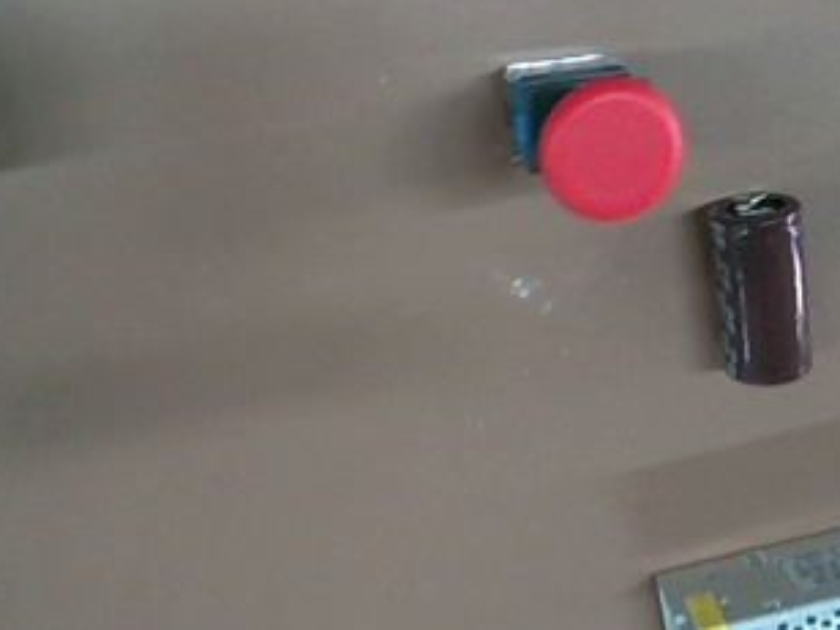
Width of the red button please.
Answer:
about 3.9 centimeters
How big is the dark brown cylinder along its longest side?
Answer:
about 6.4 centimeters
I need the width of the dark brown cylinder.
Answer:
about 2.7 centimeters
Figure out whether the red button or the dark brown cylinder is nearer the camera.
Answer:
the red button
